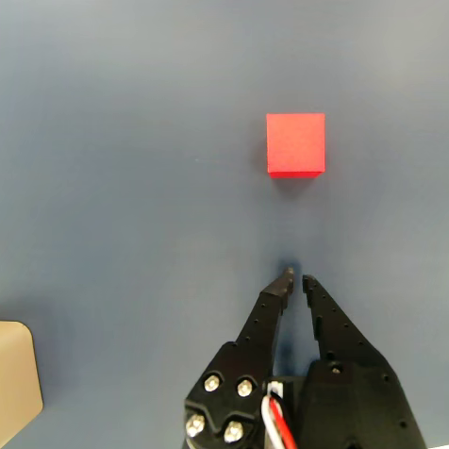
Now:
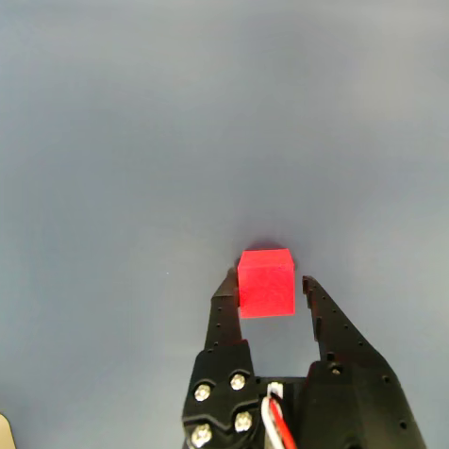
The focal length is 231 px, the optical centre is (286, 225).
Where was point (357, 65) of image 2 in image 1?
out of view
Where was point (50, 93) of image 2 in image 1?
out of view
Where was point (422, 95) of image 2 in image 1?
out of view
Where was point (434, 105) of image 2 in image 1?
out of view
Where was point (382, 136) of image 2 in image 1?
out of view
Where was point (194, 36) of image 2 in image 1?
out of view
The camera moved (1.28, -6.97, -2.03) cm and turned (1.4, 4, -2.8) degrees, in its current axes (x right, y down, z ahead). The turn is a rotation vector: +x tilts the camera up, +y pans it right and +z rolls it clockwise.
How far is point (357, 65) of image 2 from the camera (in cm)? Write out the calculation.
Match in image 1: out of view, so can't triangulate
Estimated depth: about 14.2 cm
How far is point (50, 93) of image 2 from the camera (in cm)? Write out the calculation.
Match in image 1: out of view, so can't triangulate
Estimated depth: about 13.3 cm
